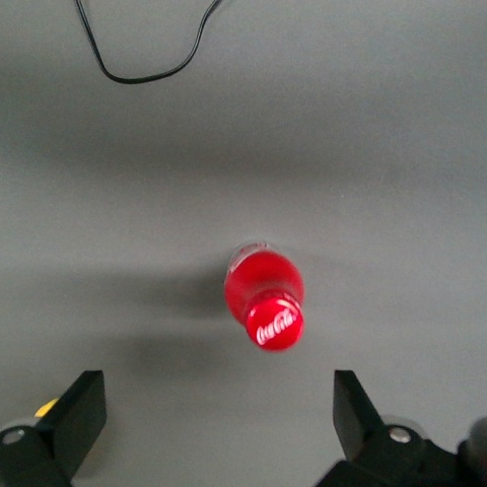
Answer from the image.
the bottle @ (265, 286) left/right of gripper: right
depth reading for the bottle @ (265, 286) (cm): 20.0
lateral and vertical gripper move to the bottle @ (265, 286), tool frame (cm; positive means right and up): [2.3, 2.6]
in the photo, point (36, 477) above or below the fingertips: below
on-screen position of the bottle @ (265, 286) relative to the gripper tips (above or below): above
